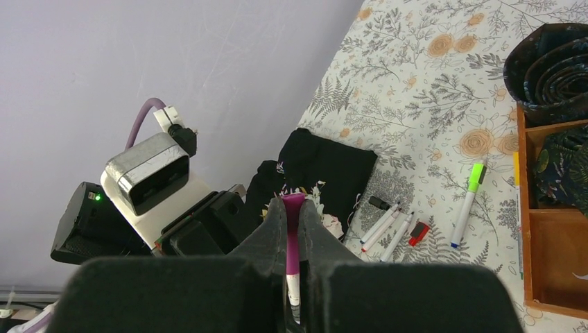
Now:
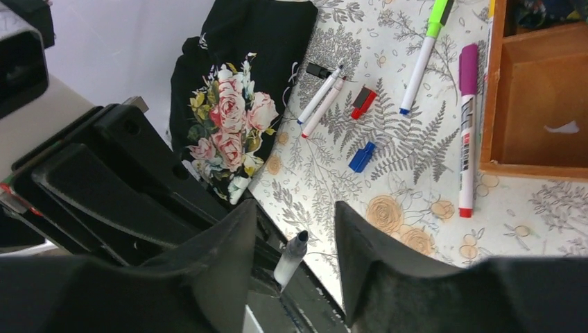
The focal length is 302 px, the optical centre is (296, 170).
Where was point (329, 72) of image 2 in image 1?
[389, 205]
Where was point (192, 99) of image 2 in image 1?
[264, 211]
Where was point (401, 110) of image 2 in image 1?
[451, 244]
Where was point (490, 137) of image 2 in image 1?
[530, 280]
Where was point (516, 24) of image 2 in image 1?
[537, 200]
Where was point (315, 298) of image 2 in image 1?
out of view
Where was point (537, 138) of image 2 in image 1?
[568, 281]
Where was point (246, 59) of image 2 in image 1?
[316, 185]
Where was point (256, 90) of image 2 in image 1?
[325, 212]
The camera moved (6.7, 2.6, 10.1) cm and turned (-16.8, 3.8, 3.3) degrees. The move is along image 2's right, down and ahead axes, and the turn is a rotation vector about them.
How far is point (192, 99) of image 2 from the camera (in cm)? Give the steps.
Same point in image 1: (264, 211)
Lens distortion: small
Corrected for the turn = (264, 211) rotated by (16.8, -3.8, -3.3) degrees = (243, 124)
Parallax in x = 243 − 192 = 51 px
Pixels from centre = 243 − 296 = -53 px
Depth = (focal length × move right − pixels from centre × move ahead) / parallax = (302 × 6.7 − (-53) × 10.1) / 51 = (2023.4 − (-535.3)) / 51 = 2558.7 / 51 = 50.2 cm
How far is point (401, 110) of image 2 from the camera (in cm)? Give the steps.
Same point in image 1: (451, 244)
Lens distortion: small
Corrected for the turn = (451, 244) rotated by (16.8, -3.8, -3.3) degrees = (424, 145)
Parallax in y = 145 − 110 = 35 px
Pixels from centre = 145 − 170 = -25 px
Depth = (focal length × move down − pixels from centre × move ahead) / parallax = (302 × 2.6 − (-25) × 10.1) / 35 = (785.2 − (-252.5)) / 35 = 1037.7 / 35 = 29.6 cm
